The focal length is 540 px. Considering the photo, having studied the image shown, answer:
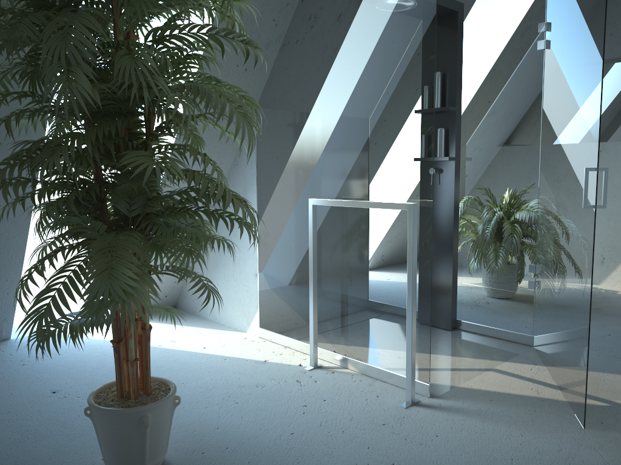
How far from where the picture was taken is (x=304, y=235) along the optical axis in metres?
2.88

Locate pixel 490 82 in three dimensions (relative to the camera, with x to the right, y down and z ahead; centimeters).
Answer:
(104, -87, 310)

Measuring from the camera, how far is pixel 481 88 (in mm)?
3144

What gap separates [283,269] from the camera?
303 centimetres

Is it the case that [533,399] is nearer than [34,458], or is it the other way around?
[34,458]

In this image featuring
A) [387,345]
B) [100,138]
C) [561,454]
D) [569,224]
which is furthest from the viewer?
[387,345]

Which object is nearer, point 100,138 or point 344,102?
point 100,138

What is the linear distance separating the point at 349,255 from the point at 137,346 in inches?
46.6

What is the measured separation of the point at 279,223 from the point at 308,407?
1.10 metres

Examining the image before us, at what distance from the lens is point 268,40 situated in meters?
2.84

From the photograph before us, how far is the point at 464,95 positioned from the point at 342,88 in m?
1.01

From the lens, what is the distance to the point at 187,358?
9.46ft

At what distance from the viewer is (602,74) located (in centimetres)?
192

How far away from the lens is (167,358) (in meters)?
2.89

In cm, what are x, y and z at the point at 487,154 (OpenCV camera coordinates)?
(104, -46, 315)

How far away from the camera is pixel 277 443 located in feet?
6.48

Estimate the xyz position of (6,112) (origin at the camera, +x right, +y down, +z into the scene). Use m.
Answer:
(-1.31, -0.51, 2.31)

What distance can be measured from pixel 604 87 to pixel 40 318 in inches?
188

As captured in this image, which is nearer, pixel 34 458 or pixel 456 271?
pixel 34 458

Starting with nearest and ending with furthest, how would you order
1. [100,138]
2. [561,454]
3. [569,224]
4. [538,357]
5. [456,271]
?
[100,138] → [561,454] → [569,224] → [538,357] → [456,271]

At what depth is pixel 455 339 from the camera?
3185 millimetres

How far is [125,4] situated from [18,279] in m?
2.01

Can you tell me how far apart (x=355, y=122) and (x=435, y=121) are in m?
0.97
